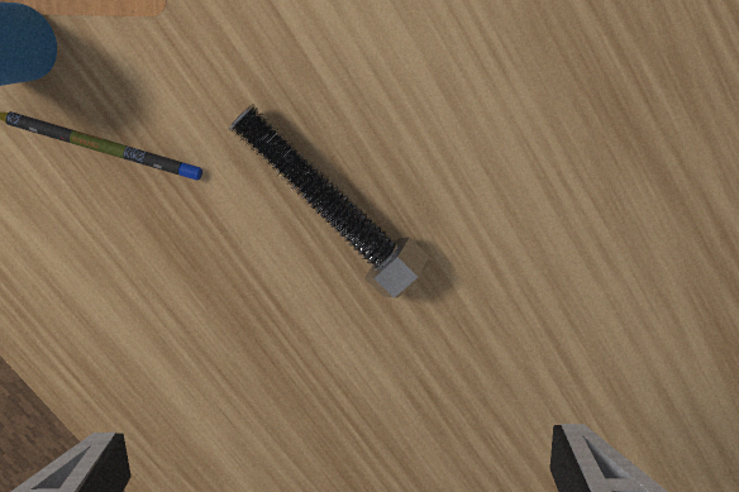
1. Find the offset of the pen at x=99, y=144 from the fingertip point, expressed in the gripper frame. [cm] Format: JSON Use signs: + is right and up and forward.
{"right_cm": -14.6, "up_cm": 2.0, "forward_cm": 24.2}
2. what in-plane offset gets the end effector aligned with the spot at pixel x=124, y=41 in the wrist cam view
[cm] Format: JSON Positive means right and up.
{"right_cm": -12.7, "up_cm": 7.4}
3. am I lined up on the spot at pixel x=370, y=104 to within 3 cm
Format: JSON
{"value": false}
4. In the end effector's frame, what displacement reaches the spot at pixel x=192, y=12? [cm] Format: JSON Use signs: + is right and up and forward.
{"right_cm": -8.9, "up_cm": 8.8, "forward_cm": 24.7}
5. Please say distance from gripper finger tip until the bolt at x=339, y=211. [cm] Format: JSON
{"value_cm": 22.3}
